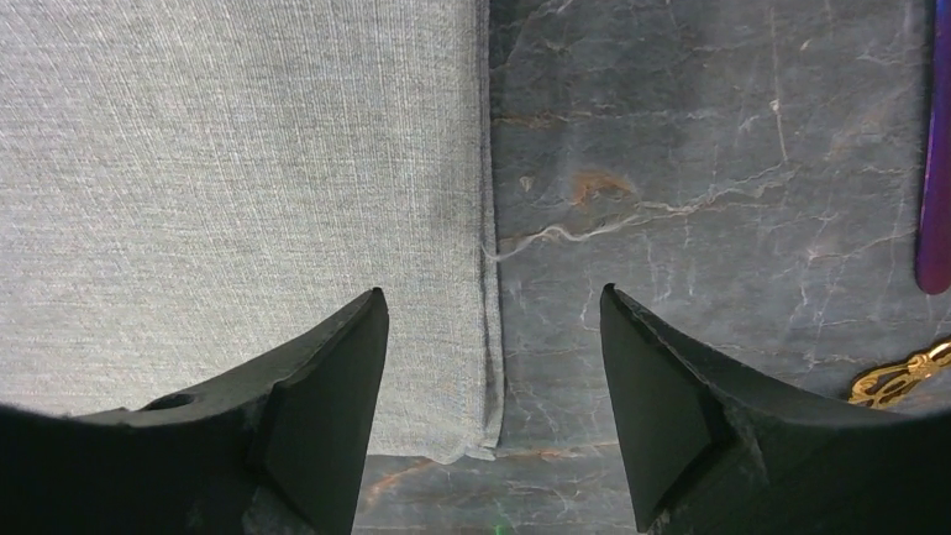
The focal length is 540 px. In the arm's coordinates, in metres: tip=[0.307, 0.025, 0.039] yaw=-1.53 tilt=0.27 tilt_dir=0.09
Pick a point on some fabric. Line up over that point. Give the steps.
Fabric: at (234, 161)
Spot straight below the gripper: (495, 233)
Offset right in the picture ≈ -0.079 m
Offset up in the picture ≈ 0.026 m
Picture right, in the arm's axes = (cos(yaw), sin(yaw)) = (cos(-1.53), sin(-1.53)) = (0.041, -0.999)
Picture up, in the arm's axes = (-sin(yaw), cos(yaw)) = (0.999, 0.041)
Move = offset right · picture right + offset up · picture up = -0.079 · (0.041, -0.999) + 0.026 · (0.999, 0.041) = (0.023, 0.080) m
Goal = tip + move = (0.307, 0.025) + (0.023, 0.080) = (0.330, 0.105) m
Distance to move = √(0.023² + 0.080²) = 0.083 m
Lined up to begin with (within 0.02 m)? 0.083 ≥ 0.02, so no
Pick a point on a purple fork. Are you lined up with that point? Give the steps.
Purple fork: at (935, 237)
Spot straight below the gripper: (495, 233)
Offset right in the picture ≈ 0.143 m
Offset up in the picture ≈ 0.002 m
Picture right, in the arm's axes = (cos(yaw), sin(yaw)) = (cos(-1.53), sin(-1.53)) = (0.041, -0.999)
Picture up, in the arm's axes = (-sin(yaw), cos(yaw)) = (0.999, 0.041)
Move = offset right · picture right + offset up · picture up = 0.143 · (0.041, -0.999) + 0.002 · (0.999, 0.041) = (0.008, -0.143) m
Goal = tip + move = (0.307, 0.025) + (0.008, -0.143) = (0.315, -0.118) m
Distance to move = √(0.008² + (-0.143)²) = 0.143 m
Lined up (within 0.02 m)? 0.143 ≥ 0.02, so no
